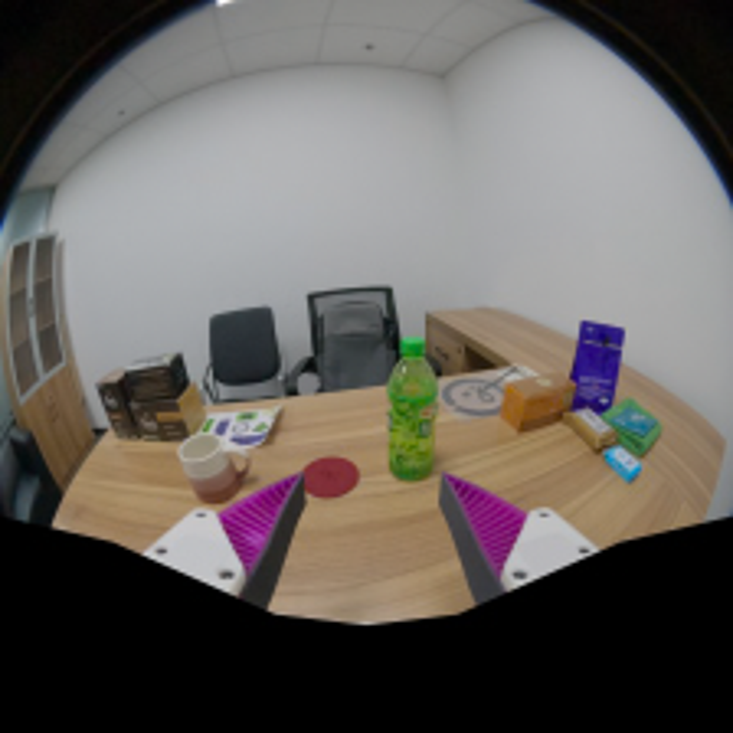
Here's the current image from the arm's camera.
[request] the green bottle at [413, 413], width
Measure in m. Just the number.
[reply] 0.058
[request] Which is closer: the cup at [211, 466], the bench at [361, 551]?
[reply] bench
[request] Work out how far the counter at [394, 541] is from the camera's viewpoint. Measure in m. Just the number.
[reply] 0.291
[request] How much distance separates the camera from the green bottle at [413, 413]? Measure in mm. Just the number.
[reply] 347
